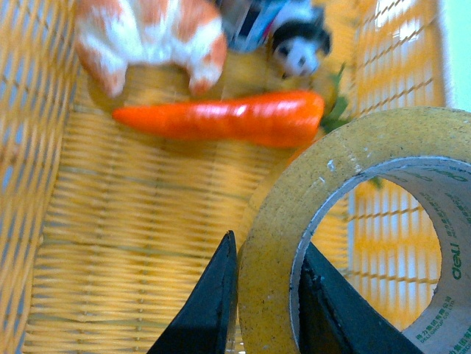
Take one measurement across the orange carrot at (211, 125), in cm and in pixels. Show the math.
Actual size ≈ 12.0 cm
Edge pixels: (143, 132), (322, 116)
Apparent size = √((322 − 143)² + (132 − 116)²) = 180 px
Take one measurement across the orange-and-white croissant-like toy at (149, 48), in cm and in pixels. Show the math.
Actual size ≈ 9.5 cm
Edge pixels: (76, 48), (226, 48)
Apparent size = 226 − 76 = 150 px
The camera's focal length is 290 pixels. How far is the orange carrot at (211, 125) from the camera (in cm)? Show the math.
Distance from the camera = focal length × actual size ÷ apparent size = 290 × 12.0 ÷ 180 = 19.3 cm
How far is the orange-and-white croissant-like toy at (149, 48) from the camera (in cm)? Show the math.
Distance from the camera = focal length × actual size ÷ apparent size = 290 × 9.5 ÷ 150 = 18.4 cm
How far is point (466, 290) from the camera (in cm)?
11.4
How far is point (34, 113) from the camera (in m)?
0.174
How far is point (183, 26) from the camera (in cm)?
18.7
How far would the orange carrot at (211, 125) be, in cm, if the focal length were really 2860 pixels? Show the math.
Distance from the camera = focal length × actual size ÷ apparent size = 2860 × 12.0 ÷ 180 = 190.7 cm
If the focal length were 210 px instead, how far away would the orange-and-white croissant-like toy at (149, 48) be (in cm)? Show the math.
Distance from the camera = focal length × actual size ÷ apparent size = 210 × 9.5 ÷ 150 = 13.3 cm
